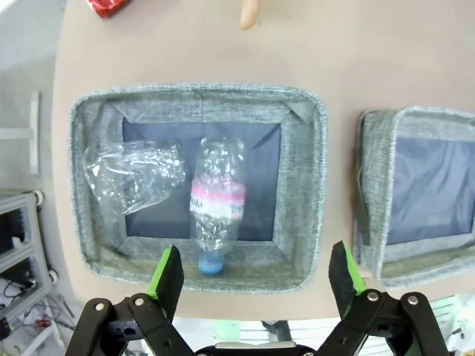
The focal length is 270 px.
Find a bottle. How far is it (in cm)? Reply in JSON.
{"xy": [218, 188], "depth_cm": 30.0}
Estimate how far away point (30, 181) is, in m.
1.27
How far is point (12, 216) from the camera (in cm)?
108.7
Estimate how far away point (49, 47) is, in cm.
115.4
